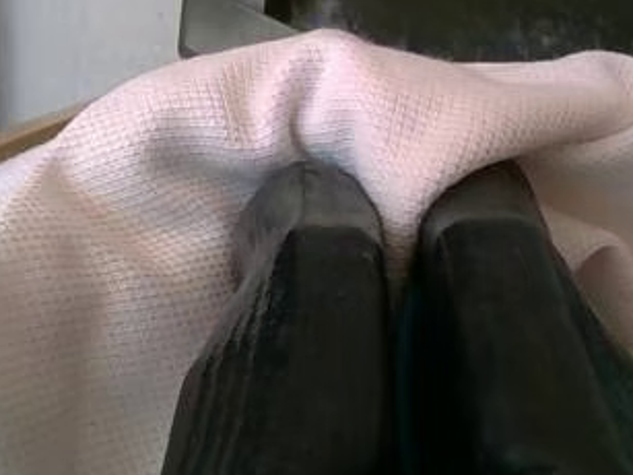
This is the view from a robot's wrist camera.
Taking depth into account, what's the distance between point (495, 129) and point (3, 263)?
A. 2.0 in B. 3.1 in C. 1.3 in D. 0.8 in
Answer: A
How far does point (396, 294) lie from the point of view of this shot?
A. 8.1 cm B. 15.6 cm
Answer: A
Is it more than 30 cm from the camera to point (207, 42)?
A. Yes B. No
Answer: A
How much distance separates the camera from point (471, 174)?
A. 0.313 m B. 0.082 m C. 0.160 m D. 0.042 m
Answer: B
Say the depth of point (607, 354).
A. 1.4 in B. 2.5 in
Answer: B
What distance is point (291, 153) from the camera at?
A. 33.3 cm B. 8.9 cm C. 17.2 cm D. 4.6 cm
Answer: B
